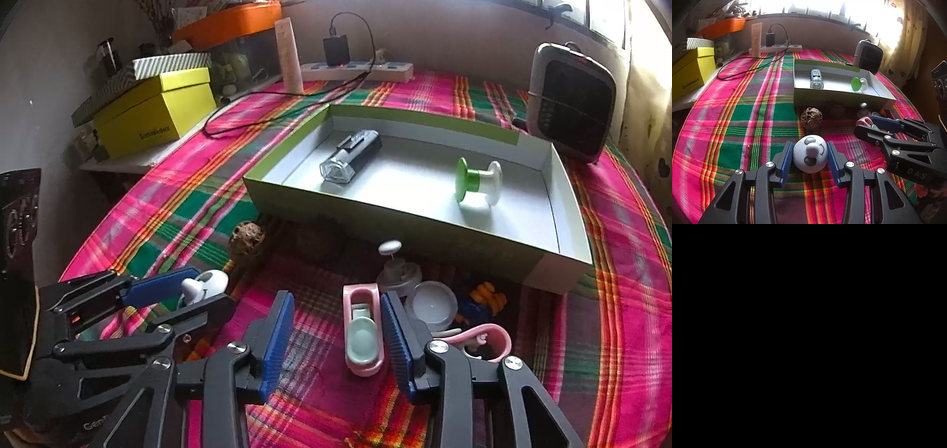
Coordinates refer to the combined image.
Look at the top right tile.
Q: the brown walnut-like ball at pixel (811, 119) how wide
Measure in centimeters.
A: That'd be about 2.8 cm.
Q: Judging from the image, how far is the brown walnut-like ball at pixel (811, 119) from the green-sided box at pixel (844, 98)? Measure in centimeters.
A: Somewhere around 7.5 cm.
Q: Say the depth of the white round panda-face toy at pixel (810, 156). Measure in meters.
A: Around 0.101 m.
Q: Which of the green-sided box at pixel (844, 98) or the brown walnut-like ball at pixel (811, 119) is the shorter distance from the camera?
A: The brown walnut-like ball is in front.
